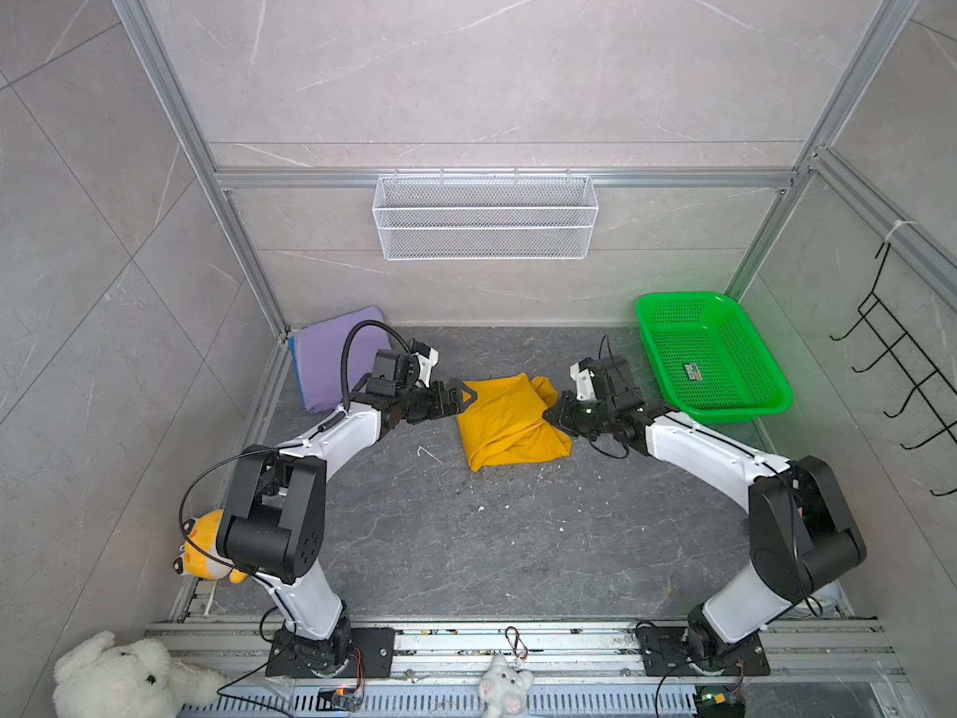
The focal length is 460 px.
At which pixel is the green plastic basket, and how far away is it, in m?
(710, 369), 1.141 m
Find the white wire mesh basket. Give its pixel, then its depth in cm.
(412, 222), 90.0 cm
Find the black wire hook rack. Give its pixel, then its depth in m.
(930, 392), 0.696 m
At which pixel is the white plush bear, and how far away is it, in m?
(99, 676), 0.557 m
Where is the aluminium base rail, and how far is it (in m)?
(423, 652), 0.762 m
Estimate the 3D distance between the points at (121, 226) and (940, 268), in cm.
121.6
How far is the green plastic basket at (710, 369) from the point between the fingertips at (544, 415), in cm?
51.2
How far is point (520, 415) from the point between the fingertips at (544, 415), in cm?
10.7
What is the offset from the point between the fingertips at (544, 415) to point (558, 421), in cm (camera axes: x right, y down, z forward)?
0.9, -0.2, -11.1
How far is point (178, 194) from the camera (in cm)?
86.2
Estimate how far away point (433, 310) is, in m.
1.22
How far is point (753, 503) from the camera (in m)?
0.48
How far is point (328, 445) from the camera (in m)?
0.55
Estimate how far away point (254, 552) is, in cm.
47.6
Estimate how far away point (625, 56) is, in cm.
78.2
